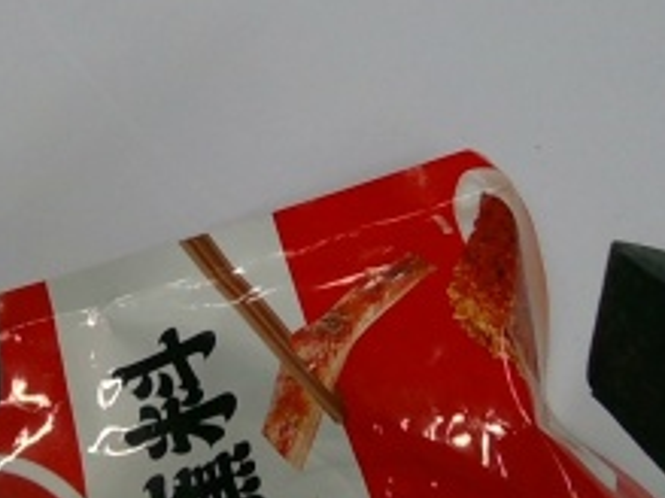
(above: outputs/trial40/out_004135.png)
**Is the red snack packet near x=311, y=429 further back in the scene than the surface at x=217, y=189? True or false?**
false

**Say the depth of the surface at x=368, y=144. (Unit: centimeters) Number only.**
18.8

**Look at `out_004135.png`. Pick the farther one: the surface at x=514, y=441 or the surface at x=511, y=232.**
surface at x=511, y=232

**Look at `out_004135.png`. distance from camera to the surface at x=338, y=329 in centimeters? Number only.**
14.2

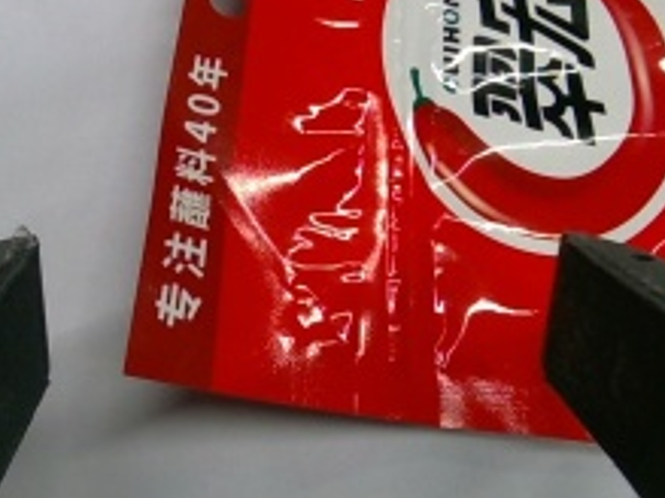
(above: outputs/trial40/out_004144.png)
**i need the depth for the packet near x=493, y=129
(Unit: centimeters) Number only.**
14.1

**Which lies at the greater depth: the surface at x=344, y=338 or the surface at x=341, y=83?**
surface at x=341, y=83

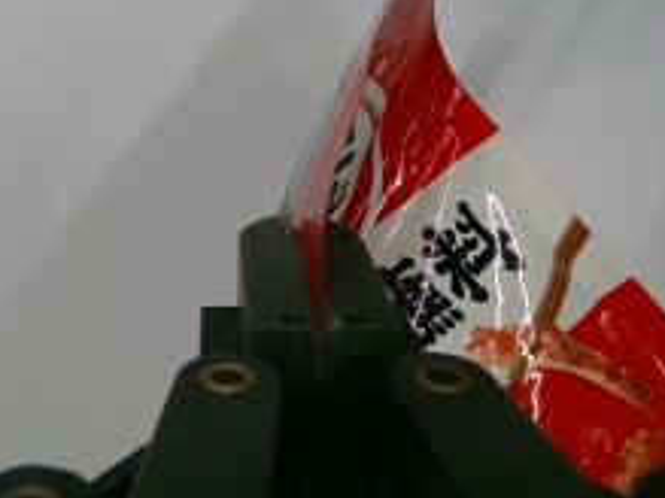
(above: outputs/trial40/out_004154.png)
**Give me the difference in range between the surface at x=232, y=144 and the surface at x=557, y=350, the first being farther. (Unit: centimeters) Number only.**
3.8

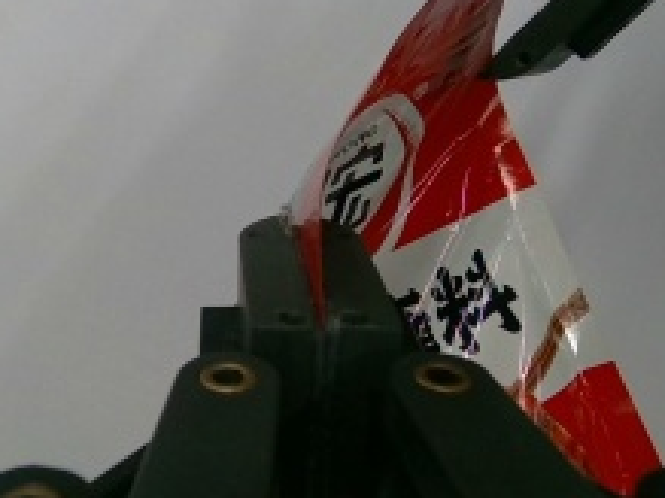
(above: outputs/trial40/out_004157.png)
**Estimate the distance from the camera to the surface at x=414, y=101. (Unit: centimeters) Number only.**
18.2

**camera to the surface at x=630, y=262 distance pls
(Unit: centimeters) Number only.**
26.5

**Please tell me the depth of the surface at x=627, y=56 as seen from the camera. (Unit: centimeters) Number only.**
30.6

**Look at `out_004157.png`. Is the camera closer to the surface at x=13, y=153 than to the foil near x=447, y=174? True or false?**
false

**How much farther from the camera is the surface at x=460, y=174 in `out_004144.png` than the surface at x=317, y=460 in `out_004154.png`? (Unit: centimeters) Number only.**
5.2

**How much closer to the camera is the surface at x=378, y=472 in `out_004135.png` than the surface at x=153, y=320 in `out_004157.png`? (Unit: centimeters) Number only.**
12.1

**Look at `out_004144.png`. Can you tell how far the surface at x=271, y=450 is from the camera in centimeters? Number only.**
11.3

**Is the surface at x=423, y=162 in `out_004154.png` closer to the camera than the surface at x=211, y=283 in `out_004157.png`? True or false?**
true

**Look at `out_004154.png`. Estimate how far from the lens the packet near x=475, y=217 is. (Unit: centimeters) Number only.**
21.1

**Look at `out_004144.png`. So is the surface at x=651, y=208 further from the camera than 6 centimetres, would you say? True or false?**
true

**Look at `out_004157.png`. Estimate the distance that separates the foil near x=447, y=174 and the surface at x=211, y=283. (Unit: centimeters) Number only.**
10.8

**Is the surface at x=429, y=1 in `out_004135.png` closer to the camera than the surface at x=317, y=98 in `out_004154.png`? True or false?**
true

